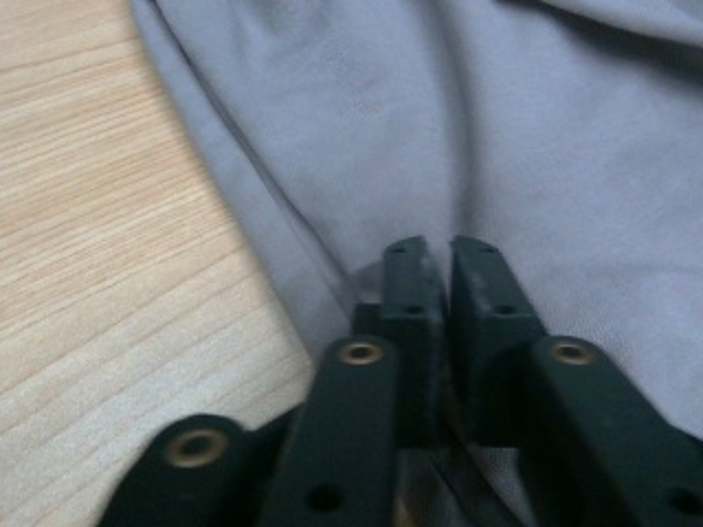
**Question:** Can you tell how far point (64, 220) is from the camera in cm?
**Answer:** Approx. 12.9cm

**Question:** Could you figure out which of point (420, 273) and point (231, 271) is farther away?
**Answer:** Point (231, 271)

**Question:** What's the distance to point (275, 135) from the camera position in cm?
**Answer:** Approx. 12.6cm

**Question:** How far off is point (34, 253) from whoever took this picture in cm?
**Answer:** Approx. 12.5cm

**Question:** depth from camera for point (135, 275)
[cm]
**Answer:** Approx. 12.1cm

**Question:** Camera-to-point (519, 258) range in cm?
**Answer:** Approx. 10.7cm

